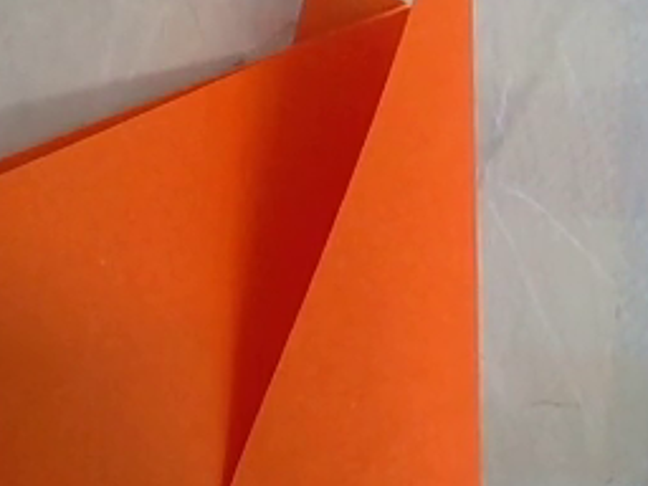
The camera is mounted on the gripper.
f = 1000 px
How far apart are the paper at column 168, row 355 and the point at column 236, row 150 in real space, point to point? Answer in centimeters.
roughly 2.1 cm
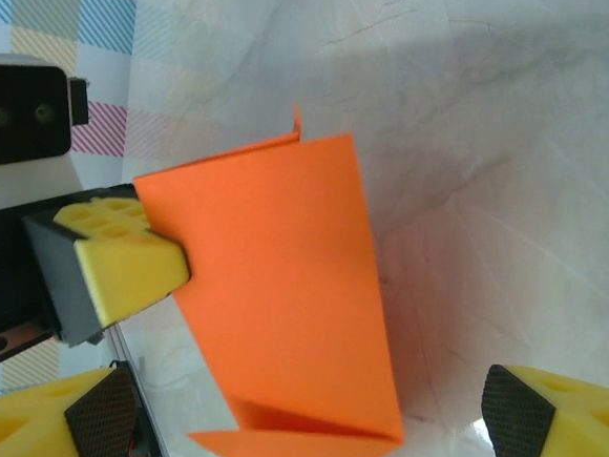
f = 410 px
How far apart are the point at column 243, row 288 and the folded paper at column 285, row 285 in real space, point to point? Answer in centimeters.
roughly 1.9 cm
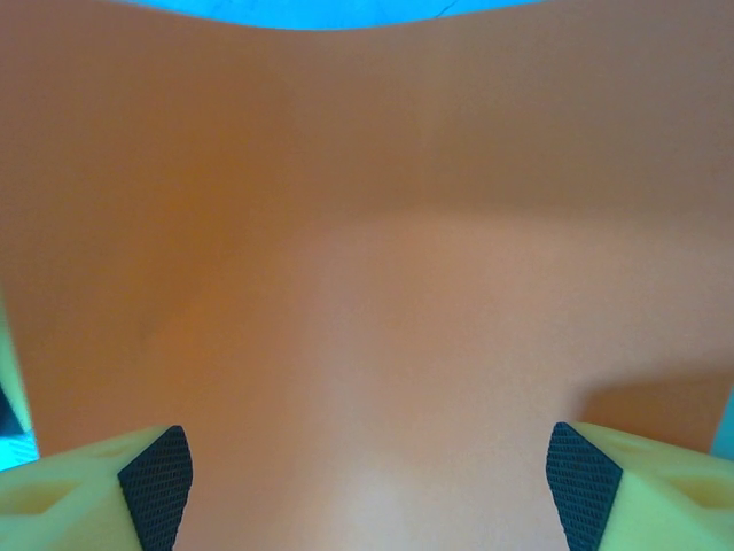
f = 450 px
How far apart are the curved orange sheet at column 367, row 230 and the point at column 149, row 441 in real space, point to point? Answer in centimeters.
roughly 7.3 cm
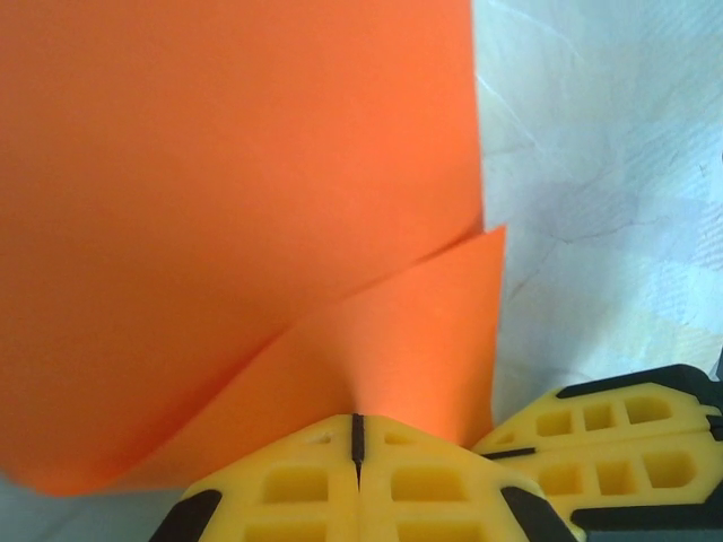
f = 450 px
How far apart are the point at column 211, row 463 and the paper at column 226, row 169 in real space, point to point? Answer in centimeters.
roughly 4.8 cm
